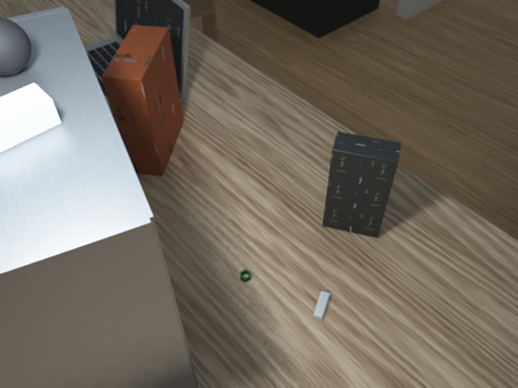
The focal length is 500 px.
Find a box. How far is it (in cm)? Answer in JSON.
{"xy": [359, 183], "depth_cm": 72.2}
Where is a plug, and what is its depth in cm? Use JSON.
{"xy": [321, 304], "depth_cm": 71.2}
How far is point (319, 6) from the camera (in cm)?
263.0
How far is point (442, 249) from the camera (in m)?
0.78
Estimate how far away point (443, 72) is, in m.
2.53
